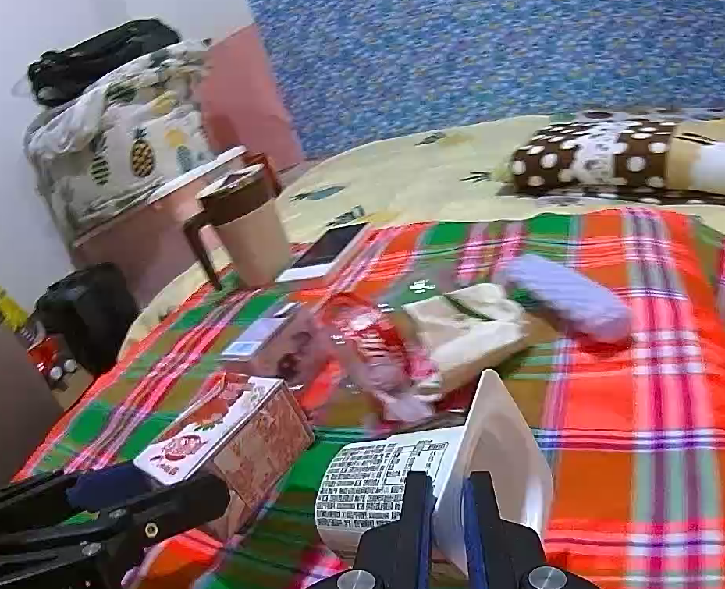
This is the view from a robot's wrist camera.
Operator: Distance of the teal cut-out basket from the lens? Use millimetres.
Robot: I'd need a view that shows the teal cut-out basket, and this one doesn't.
Operator: What's the depth to the white yogurt cup located at [378, 486]? Use millimetres.
Robot: The distance from the camera to the white yogurt cup located at [378, 486] comes out to 137 mm.
Operator: how far between the spot at pixel [562, 20] and the spot at pixel [51, 505]
Use millimetres.
Robot: The 3D distance between the spot at pixel [562, 20] and the spot at pixel [51, 505] comes to 1509 mm.
Operator: Can the camera see the lilac knitted roll right now?
Robot: Yep.
